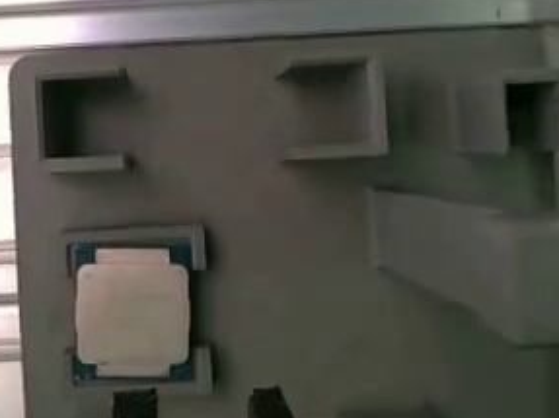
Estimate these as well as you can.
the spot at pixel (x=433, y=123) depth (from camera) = 0.324 meters
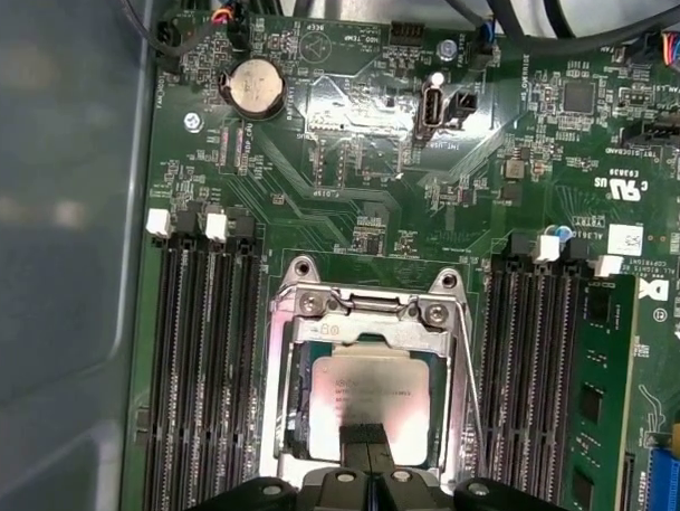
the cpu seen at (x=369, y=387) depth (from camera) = 0.160 meters
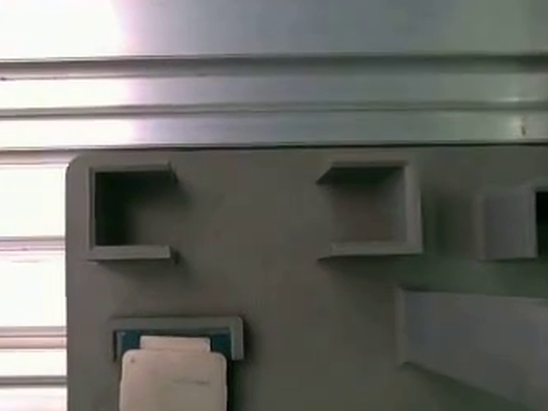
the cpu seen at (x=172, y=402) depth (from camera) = 0.254 meters
